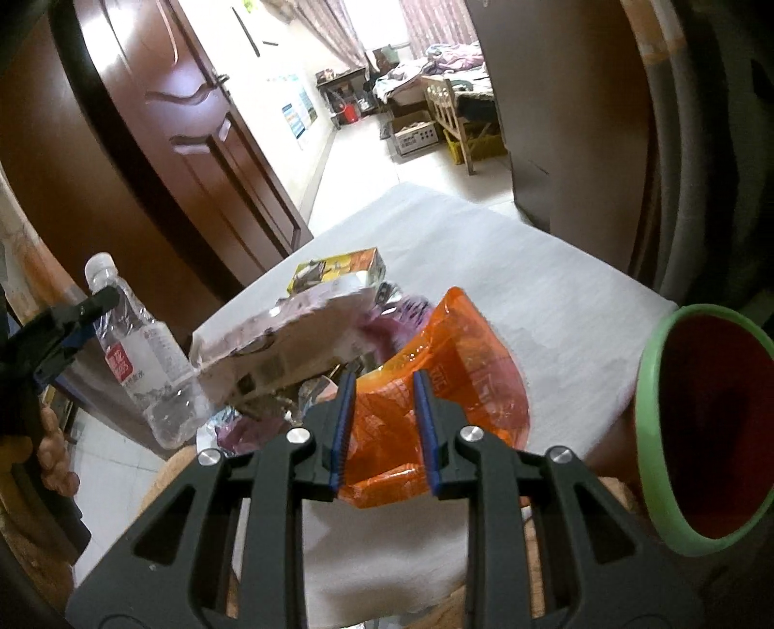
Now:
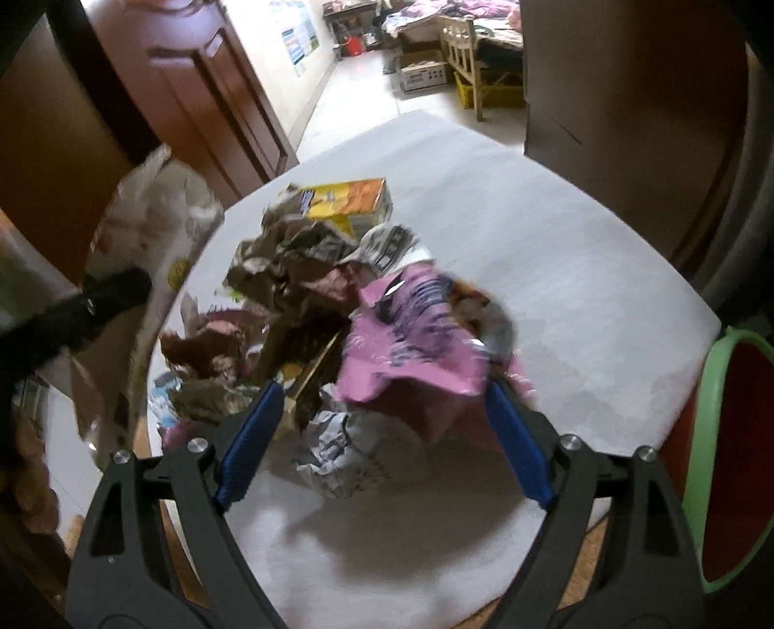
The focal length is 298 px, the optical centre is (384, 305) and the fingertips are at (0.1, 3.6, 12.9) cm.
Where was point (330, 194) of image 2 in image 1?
[336, 263]
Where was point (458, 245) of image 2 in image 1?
[440, 286]
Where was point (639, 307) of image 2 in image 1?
[592, 308]
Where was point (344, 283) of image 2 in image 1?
[348, 328]
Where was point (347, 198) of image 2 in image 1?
[349, 265]
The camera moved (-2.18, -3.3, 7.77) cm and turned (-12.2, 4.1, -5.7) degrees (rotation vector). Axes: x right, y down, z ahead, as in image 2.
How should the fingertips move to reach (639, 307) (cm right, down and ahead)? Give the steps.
In image 1: (592, 308)
Lens distortion: too large to triangulate
Estimated depth ~ 18.1 cm
Right of the camera ~ 21.3 cm
Down from the camera ~ 0.2 cm
From the fingertips = (right, down, depth) - fingertips = (21.3, 0.2, 18.1) - (0.1, 3.6, 12.9) = (21.2, -3.4, 5.2) cm
Is that point where the fingertips would close? no
